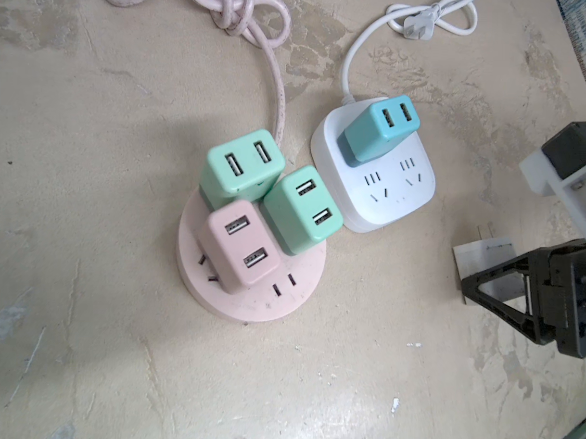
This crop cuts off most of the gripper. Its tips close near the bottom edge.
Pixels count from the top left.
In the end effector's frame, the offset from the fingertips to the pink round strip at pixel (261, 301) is 26 millimeters to the left, 35 millimeters down and 110 millimeters forward.
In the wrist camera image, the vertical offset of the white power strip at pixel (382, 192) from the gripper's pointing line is 6 millimeters up.
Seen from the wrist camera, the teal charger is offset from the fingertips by 54 millimeters to the right.
